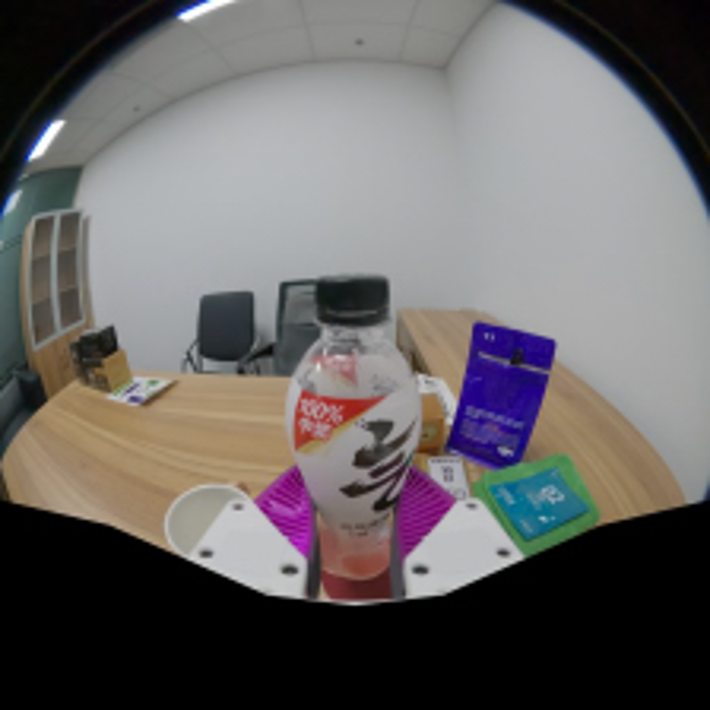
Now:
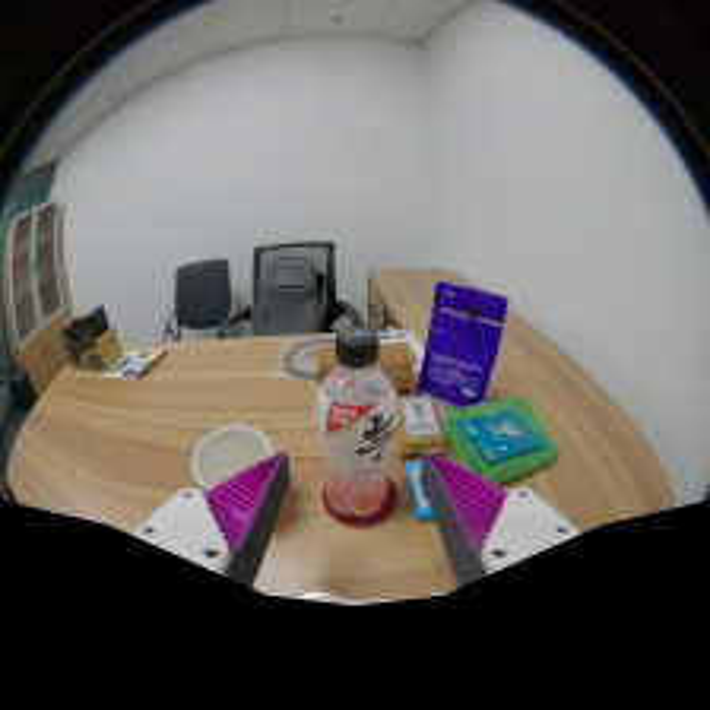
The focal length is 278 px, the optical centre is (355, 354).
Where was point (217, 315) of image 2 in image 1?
[239, 349]
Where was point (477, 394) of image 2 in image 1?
[515, 453]
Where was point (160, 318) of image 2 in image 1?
[181, 346]
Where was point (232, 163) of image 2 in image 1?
[261, 193]
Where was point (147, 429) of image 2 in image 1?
[140, 462]
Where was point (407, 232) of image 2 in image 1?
[437, 272]
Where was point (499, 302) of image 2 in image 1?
[545, 345]
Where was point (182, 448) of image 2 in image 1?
[171, 491]
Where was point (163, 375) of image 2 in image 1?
[168, 407]
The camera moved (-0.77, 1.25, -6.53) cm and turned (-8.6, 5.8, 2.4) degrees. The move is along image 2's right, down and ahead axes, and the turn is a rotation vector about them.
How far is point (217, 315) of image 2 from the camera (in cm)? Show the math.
Same point in image 1: (239, 349)
Lens distortion: too large to triangulate
Depth ≈ 141.8 cm
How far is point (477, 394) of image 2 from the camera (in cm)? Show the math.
Same point in image 1: (515, 453)
Lens distortion: too large to triangulate
Depth ≈ 42.2 cm
